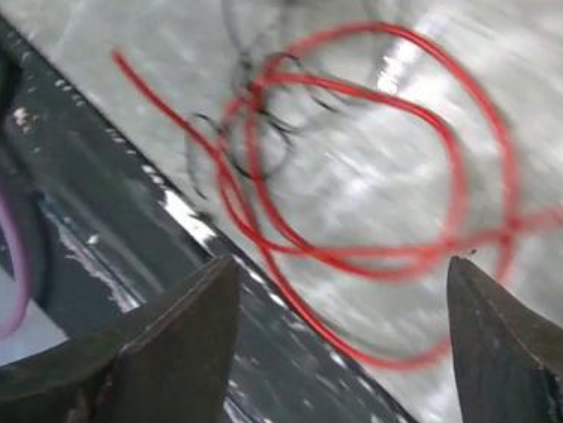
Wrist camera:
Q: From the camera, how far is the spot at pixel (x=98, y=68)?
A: 290 millimeters
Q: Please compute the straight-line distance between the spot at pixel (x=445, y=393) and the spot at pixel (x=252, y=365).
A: 93 millimeters
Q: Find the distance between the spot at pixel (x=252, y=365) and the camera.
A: 283 millimeters
